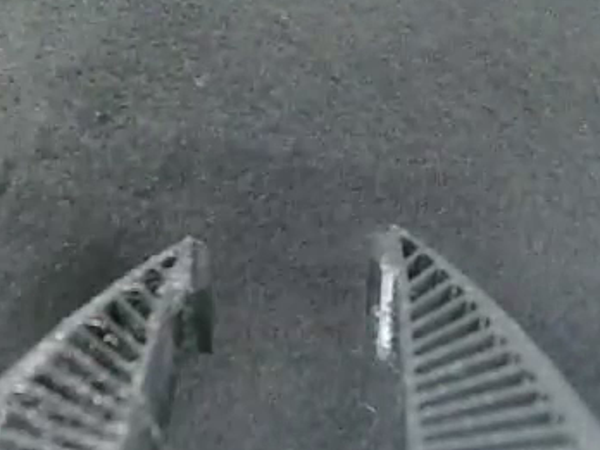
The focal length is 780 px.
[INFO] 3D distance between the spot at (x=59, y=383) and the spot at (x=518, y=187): 13.2 cm
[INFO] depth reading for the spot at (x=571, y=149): 20.3 cm
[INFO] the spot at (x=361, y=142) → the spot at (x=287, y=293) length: 4.4 cm
